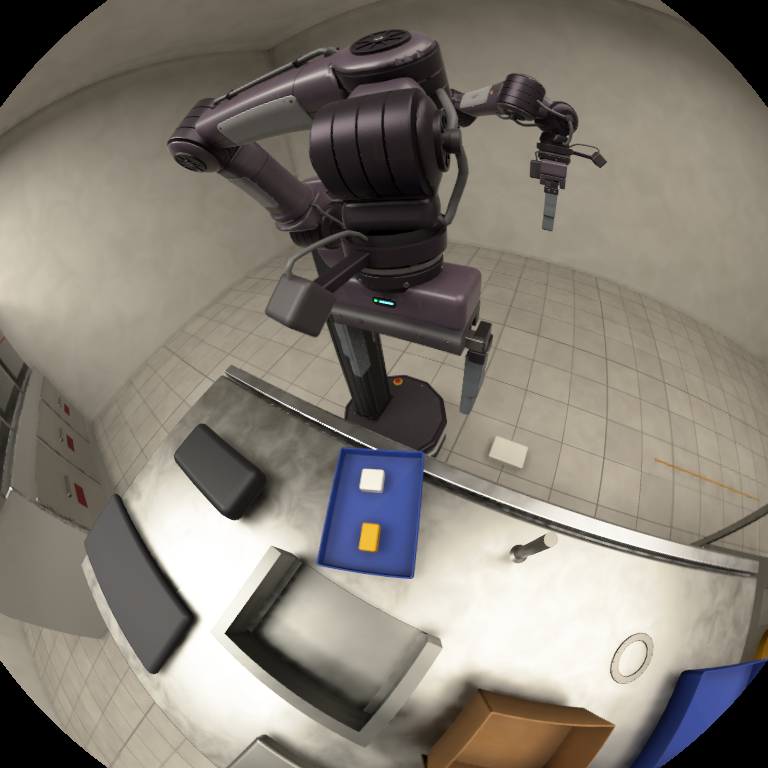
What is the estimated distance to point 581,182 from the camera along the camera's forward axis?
1884 mm

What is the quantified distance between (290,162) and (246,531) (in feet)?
15.610

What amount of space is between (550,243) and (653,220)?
130.5 centimetres

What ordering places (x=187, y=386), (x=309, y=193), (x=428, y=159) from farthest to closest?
1. (x=187, y=386)
2. (x=309, y=193)
3. (x=428, y=159)

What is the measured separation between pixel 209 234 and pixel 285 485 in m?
3.686

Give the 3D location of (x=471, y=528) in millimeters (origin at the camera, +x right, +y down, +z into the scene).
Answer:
(131, 217, 377)

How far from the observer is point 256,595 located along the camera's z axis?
29.0 cm

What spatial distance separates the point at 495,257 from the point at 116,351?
4.498 m

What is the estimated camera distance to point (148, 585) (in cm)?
30.2

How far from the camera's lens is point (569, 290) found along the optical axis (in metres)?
2.369

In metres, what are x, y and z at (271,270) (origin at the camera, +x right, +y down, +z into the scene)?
(-1.533, -1.547, 3.472)

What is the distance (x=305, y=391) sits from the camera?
75.81 inches

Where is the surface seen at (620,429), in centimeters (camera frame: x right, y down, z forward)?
(151.0, 29.1, 136.6)

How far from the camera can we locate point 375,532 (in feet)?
1.216

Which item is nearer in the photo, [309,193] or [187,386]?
[309,193]

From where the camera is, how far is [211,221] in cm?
270.8

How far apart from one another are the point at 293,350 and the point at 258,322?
0.729m

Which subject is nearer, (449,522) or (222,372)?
(449,522)

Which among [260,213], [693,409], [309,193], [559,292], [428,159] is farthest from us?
[260,213]

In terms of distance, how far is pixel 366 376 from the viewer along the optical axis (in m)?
1.171

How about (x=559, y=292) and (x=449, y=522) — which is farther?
(x=559, y=292)

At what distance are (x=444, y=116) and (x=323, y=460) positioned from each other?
496 millimetres

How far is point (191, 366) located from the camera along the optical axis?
7.705ft
